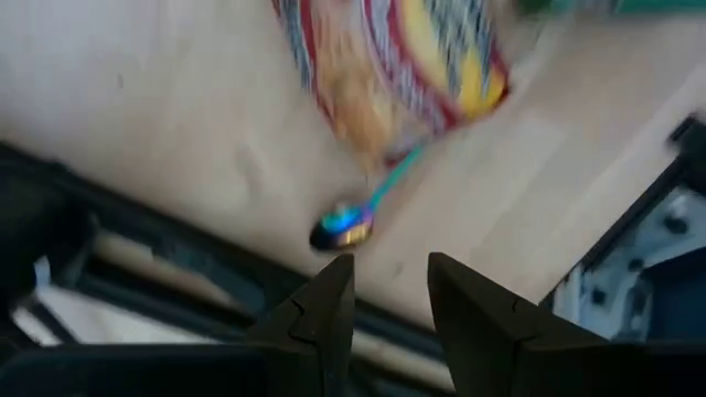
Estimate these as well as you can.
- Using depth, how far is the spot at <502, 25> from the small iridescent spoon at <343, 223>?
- about 16.0 cm
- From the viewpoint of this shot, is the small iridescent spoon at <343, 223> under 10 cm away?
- no
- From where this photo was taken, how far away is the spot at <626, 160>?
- about 26.0 cm
